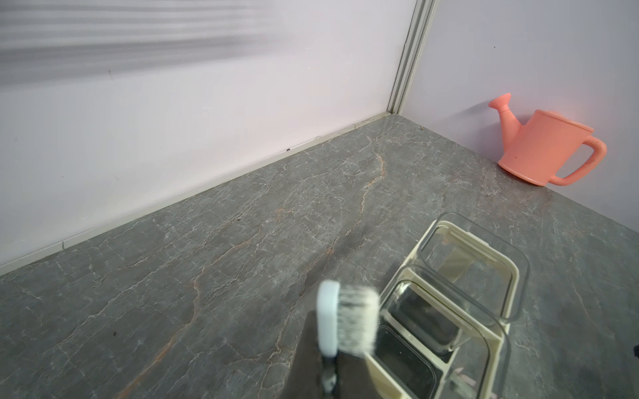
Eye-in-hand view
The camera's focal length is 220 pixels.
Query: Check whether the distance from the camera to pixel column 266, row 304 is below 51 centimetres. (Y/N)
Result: Y
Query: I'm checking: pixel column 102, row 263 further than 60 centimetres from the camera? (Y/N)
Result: N
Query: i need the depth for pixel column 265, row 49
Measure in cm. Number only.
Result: 35.9
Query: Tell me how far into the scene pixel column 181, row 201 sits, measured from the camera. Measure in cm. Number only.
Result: 34.2
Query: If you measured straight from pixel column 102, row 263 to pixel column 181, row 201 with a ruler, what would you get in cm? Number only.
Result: 11.2
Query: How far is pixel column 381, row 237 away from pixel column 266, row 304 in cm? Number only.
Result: 18.0
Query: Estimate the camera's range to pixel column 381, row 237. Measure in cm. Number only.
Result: 33.2
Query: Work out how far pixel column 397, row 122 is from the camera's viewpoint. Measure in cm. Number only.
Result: 61.5
